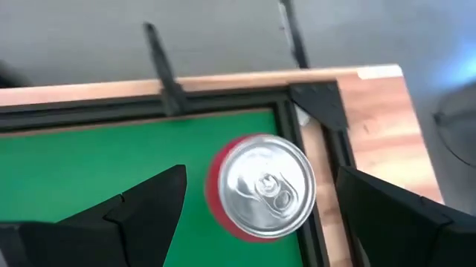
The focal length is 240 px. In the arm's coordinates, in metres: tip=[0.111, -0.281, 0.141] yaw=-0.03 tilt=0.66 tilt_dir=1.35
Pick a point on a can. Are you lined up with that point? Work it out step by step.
Can: pixel (260, 186)
Going straight down, the gripper lands at: (250, 182)
Gap right in the picture ≈ 0.006 m
Gap up in the picture ≈ -0.003 m
Picture right, in the arm's axes = (cos(yaw), sin(yaw)) = (cos(-0.03), sin(-0.03)) = (1.000, -0.030)
Picture up, in the arm's axes = (-sin(yaw), cos(yaw)) = (0.030, 1.000)
Move = gap right · picture right + gap up · picture up = 0.006 · (1.000, -0.030) + (-0.003) · (0.030, 1.000) = (0.006, -0.003) m
Target = tip + move = (0.111, -0.281) + (0.006, -0.003) = (0.117, -0.284) m
Length of the move = √(0.006² + (-0.003)²) = 0.007 m
Lined up (within 0.02 m)? 0.007 < 0.02, so yes
